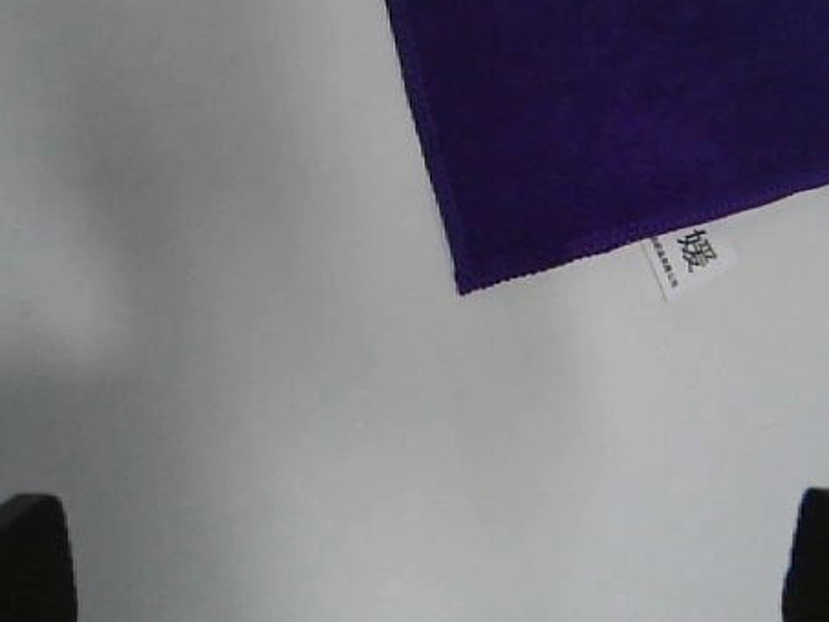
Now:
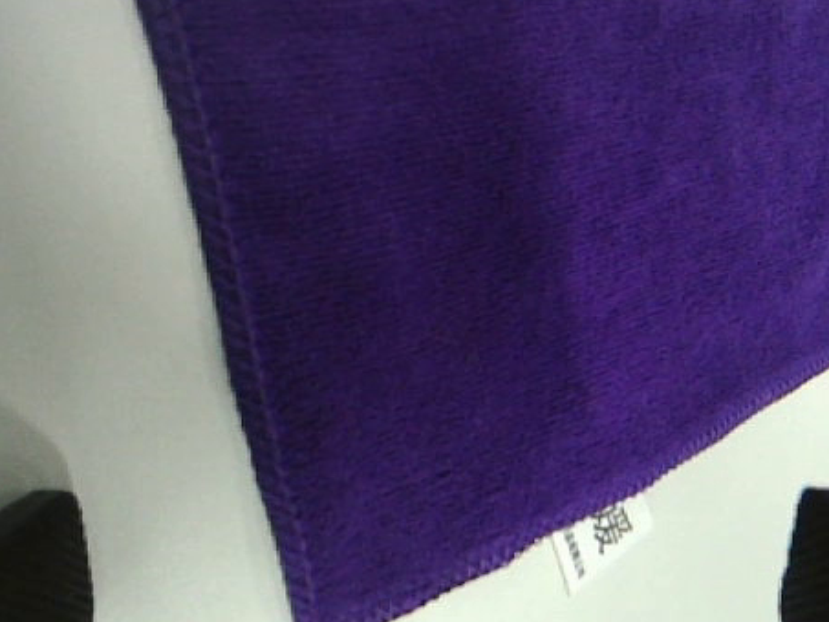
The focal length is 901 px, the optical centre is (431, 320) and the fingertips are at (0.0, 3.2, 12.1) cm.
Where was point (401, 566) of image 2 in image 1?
[526, 238]
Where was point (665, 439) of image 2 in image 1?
[734, 185]
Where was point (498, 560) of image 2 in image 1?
[598, 249]
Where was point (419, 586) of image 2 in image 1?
[540, 256]
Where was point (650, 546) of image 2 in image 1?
[732, 274]
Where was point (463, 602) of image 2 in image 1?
[579, 281]
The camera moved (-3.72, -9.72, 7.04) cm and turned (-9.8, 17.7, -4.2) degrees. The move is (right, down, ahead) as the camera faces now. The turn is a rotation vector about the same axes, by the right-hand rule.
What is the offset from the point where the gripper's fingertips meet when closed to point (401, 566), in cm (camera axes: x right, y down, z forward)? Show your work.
In image 1: (526, 238)
Lens distortion: small
Corrected for the turn = (526, 238) rotated by (9.8, -17.7, 4.2) degrees = (255, 72)
Shift in y = 72 - 566 = -494 px
Pixels from centre = 72 - 320 = -248 px
Depth = (focal length × move down - pixels from centre × move ahead) / shift = (901 × (-9.72) - (-248) × 7.04) / (-494) = (-8757.72 - (-1745.92)) / (-494) = -7011.8 / (-494) = 14.2 cm
Right of the camera = (x - centre x) × depth / focal length = (401 - 431) × 14.2 / 901 = -0.5 cm
Down from the camera = (y - centre y) × depth / focal length = (566 - 320) × 14.2 / 901 = 3.9 cm
From the fingertips = (right, down, depth) - fingertips = (-0.5, 3.9, 14.2) - (0.0, 3.2, 12.1) = (-0.5, 0.7, 2.1) cm
Between the fingers? no
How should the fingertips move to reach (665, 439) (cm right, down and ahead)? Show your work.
In image 1: (734, 185)
Lens distortion: small
Corrected for the turn = (734, 185) rotated by (9.8, -17.7, 4.2) degrees = (465, 45)
Shift in y = 45 - 439 = -394 px
Pixels from centre = 45 - 320 = -275 px
Depth = (focal length × move down - pixels from centre × move ahead) / shift = (901 × (-9.72) - (-275) × 7.04) / (-394) = (-8757.72 - (-1936)) / (-394) = -6821.72 / (-394) = 17.3 cm
Right of the camera = (x - centre x) × depth / focal length = (665 - 431) × 17.3 / 901 = 4.5 cm
Down from the camera = (y - centre y) × depth / focal length = (439 - 320) × 17.3 / 901 = 2.3 cm
From the fingertips = (right, down, depth) - fingertips = (4.5, 2.3, 17.3) - (0.0, 3.2, 12.1) = (4.5, -0.9, 5.2) cm
Between the fingers? no
